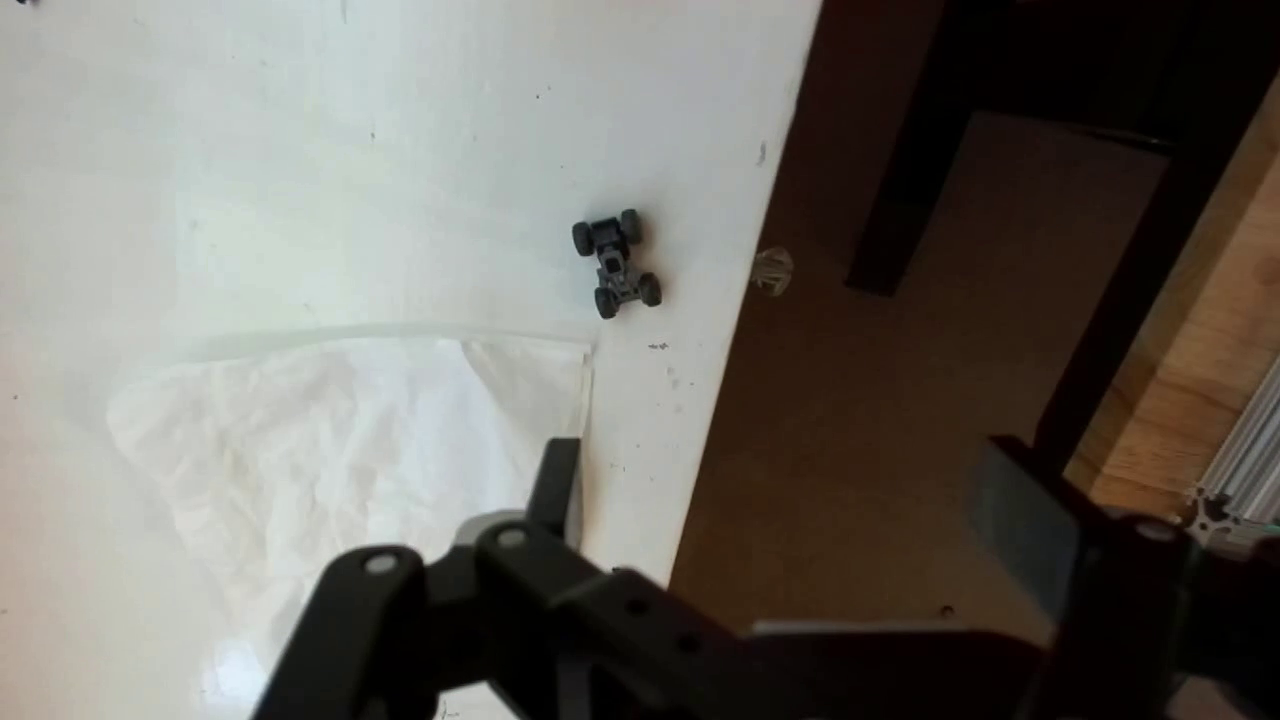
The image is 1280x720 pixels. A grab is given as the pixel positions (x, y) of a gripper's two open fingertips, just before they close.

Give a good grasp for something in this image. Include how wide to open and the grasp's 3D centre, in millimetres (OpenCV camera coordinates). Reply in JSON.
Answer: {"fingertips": [[591, 154], [630, 365]], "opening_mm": 83, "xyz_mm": [-13, -38, 280]}

